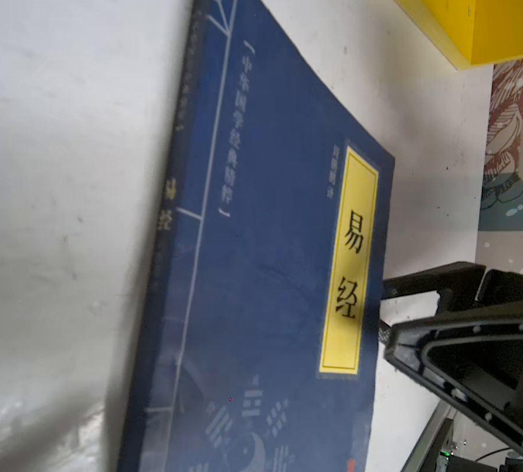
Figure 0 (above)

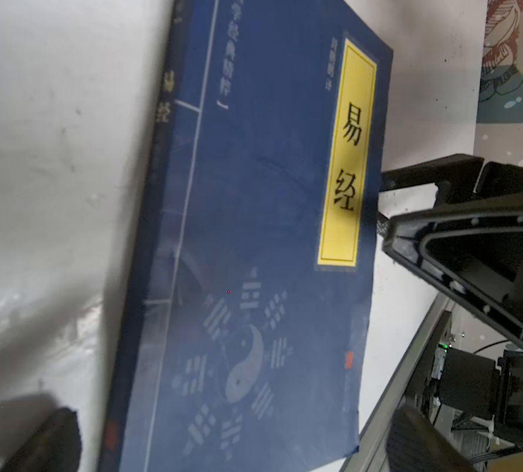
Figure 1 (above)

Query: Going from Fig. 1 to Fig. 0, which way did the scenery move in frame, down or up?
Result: down
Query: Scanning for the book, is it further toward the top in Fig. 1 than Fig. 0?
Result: yes
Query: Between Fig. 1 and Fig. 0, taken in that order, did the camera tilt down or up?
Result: up
